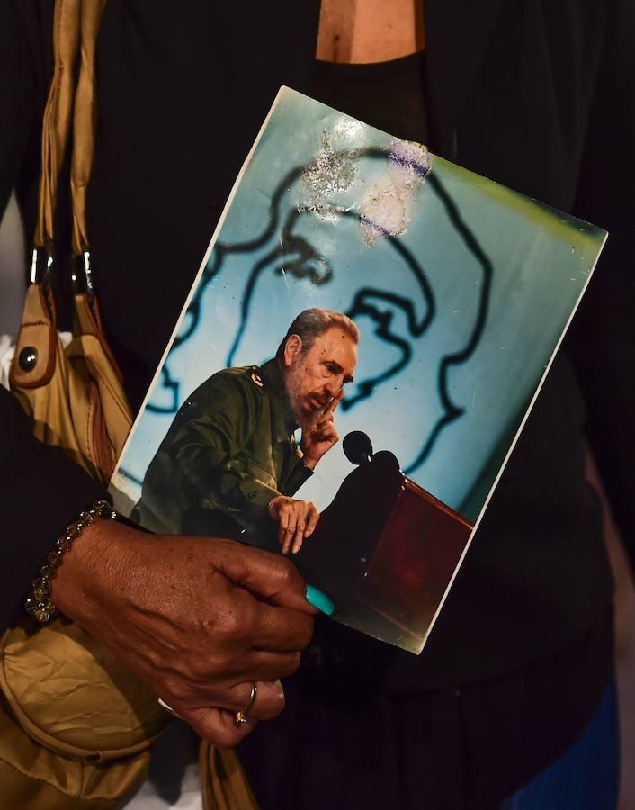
From the lens, the beaded bracelet at (55, 558) is about 601 millimetres away.
From the surface at (196, 416) to the beaded bracelet at (55, 558) it is 91 millimetres.
The distance from the camera to the surface at (196, 416) is 594 millimetres.
The surface at (273, 665) has a depth from the camera of 608 millimetres.
The estimated depth of the surface at (393, 110) from the camera is 650 millimetres.
The distance from the surface at (541, 600) to the surface at (273, 665) is 182 millimetres.
In this image, the depth of the surface at (541, 600) is roughly 722 millimetres.
